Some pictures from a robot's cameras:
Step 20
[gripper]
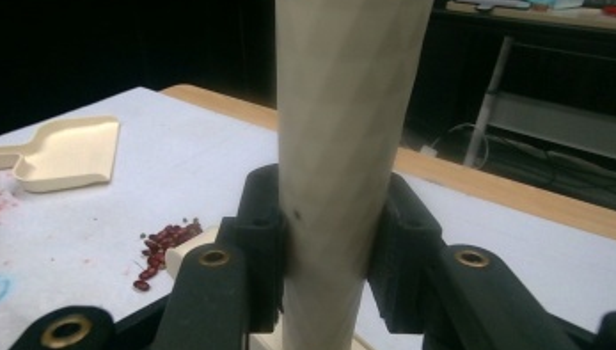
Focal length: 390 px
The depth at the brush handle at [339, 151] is 6.8 centimetres.
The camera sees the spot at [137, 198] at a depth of 42.4 centimetres.
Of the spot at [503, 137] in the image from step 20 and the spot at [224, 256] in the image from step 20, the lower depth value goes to the spot at [224, 256] in the image from step 20.
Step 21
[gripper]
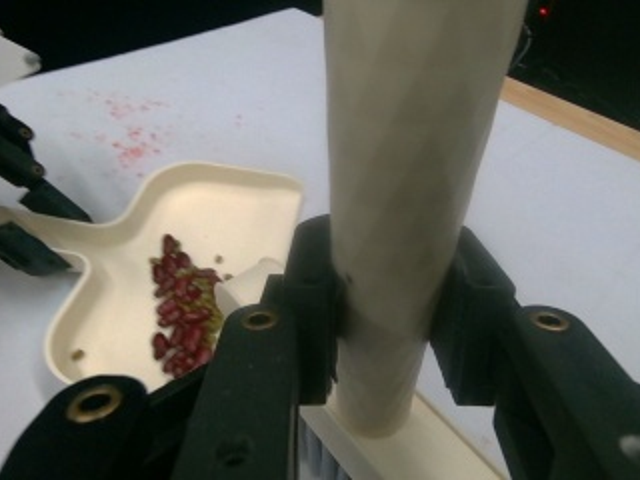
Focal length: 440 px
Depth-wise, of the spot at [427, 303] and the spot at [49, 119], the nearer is the spot at [427, 303].
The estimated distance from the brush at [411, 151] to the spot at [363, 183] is 0.9 centimetres.
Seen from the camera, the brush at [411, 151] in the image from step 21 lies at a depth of 6.0 centimetres.
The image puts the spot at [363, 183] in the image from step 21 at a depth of 6.6 centimetres.
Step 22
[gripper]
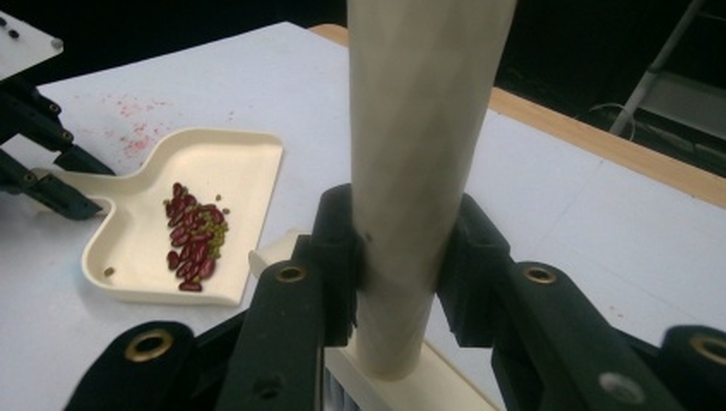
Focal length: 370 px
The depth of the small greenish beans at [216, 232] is 28.2 centimetres.
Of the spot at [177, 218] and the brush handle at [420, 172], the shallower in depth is the brush handle at [420, 172].
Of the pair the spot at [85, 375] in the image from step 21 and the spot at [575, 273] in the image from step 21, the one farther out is the spot at [575, 273] in the image from step 21.
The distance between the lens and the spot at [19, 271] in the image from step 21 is 27.4 centimetres.
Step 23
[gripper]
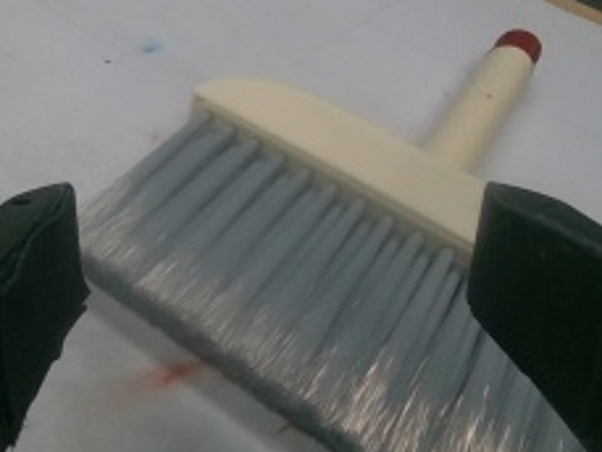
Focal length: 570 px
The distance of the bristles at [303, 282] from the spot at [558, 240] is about 7.8 centimetres.
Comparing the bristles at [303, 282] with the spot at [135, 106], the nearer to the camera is the bristles at [303, 282].
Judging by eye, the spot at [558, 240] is 8.5 centimetres from the camera.
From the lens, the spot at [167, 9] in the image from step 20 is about 146.4 centimetres away.
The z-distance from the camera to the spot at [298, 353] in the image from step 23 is 14.1 centimetres.
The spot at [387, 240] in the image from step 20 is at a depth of 8.1 centimetres.
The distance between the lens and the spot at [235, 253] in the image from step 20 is 7.1 centimetres.
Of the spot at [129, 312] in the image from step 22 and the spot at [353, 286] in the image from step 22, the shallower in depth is the spot at [353, 286] in the image from step 22.
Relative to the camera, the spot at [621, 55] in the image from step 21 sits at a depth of 147.7 centimetres.
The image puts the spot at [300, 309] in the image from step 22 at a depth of 6.2 centimetres.
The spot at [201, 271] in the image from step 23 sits 14.7 centimetres from the camera.
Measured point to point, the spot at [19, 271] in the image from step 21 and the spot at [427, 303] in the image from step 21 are 27.9 centimetres apart.
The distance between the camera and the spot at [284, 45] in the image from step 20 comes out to 6.3 centimetres.
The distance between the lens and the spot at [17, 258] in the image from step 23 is 7.1 centimetres.
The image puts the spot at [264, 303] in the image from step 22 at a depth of 6.3 centimetres.
